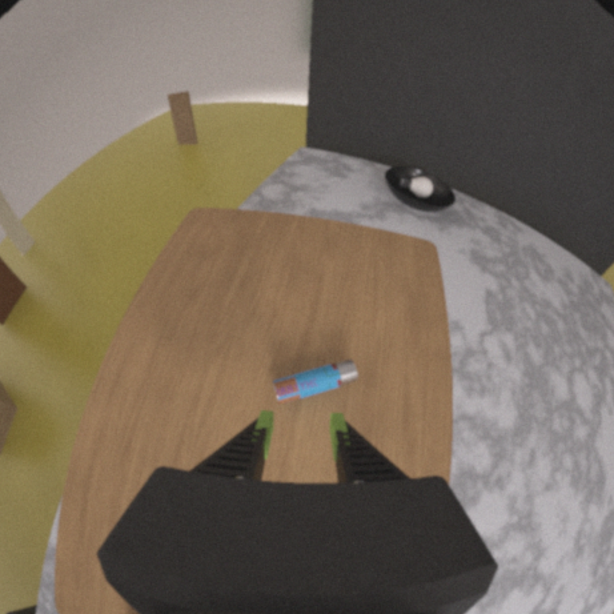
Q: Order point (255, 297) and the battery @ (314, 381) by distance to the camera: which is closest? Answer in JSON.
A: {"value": "battery @ (314, 381)"}
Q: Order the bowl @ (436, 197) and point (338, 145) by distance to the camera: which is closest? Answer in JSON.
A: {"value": "bowl @ (436, 197)"}
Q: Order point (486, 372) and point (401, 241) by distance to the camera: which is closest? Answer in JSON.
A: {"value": "point (486, 372)"}
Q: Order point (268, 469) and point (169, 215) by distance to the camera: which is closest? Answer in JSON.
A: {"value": "point (268, 469)"}
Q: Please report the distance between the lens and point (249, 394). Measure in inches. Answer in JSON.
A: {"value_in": 8.9}
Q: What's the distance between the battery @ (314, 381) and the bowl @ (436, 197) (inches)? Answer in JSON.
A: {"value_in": 15.1}
